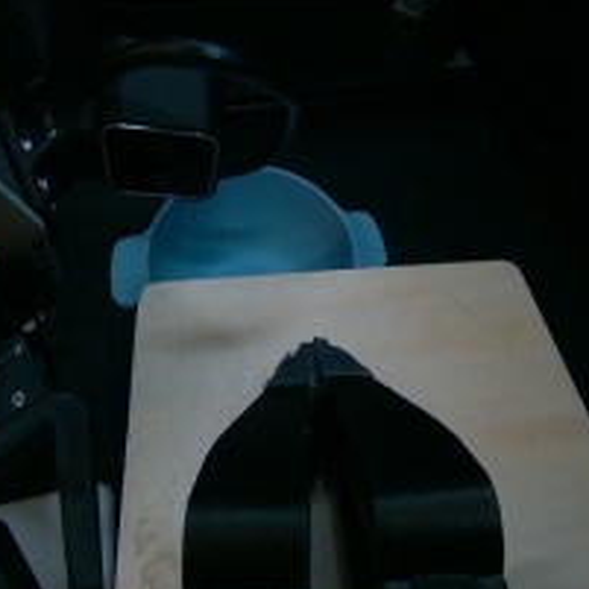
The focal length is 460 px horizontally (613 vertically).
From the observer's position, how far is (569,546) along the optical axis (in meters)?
0.13

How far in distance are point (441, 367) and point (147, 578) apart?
0.11 meters

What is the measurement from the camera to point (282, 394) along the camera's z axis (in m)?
0.11

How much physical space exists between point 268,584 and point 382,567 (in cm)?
1.8

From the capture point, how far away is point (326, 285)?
186 millimetres

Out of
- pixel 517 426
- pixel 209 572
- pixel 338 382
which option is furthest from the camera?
pixel 517 426

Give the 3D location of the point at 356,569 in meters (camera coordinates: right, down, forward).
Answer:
(0.014, 0.048, 0.104)

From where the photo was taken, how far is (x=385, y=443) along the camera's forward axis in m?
0.09

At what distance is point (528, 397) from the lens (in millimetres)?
161

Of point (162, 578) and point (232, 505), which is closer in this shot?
point (232, 505)

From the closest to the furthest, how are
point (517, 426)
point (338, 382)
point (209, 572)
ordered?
point (209, 572)
point (338, 382)
point (517, 426)

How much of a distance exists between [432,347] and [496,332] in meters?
0.03

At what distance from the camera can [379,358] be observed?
0.17 meters

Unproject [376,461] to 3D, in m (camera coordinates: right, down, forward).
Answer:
(0.015, 0.023, 0.082)

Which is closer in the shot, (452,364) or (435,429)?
(435,429)

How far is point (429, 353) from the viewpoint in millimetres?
169

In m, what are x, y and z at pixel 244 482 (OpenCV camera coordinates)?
(-0.009, 0.024, 0.078)

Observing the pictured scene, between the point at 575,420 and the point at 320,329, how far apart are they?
92 millimetres

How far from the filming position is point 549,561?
132 millimetres

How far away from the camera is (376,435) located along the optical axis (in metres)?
0.09

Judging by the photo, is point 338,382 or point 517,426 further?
point 517,426

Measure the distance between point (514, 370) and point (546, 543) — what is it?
0.05 m
